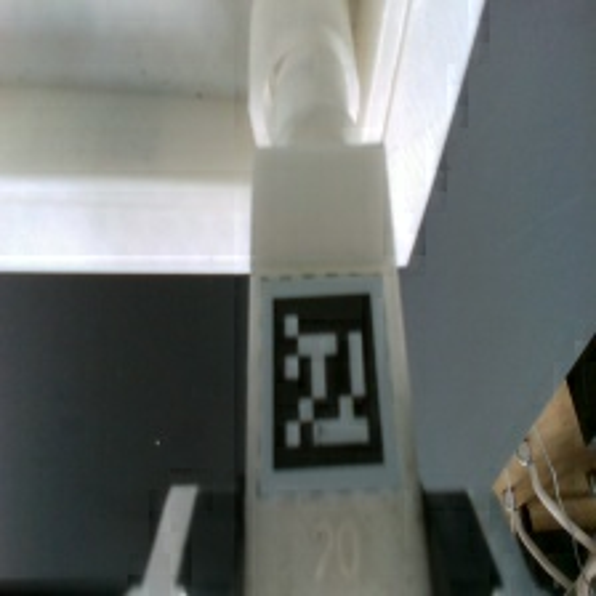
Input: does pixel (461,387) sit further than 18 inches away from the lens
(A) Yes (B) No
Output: B
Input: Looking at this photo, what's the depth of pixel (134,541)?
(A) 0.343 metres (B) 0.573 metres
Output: A
